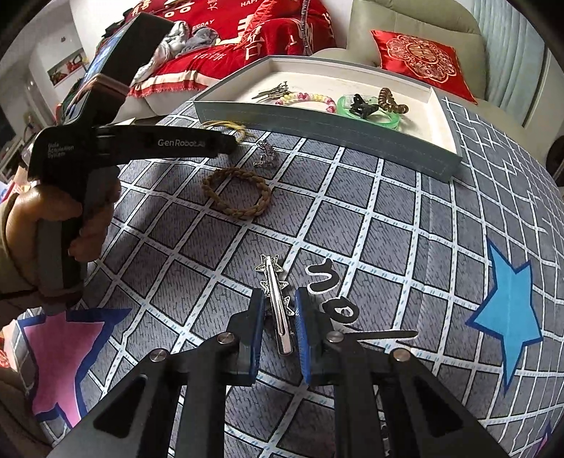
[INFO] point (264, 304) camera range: 10.6 centimeters
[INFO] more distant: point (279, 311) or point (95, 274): Point (95, 274)
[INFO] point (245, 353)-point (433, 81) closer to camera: Point (245, 353)
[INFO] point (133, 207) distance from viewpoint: 18.5 centimeters
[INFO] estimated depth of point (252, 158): 20.1 centimeters
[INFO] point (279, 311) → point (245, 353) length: 5.0 centimeters
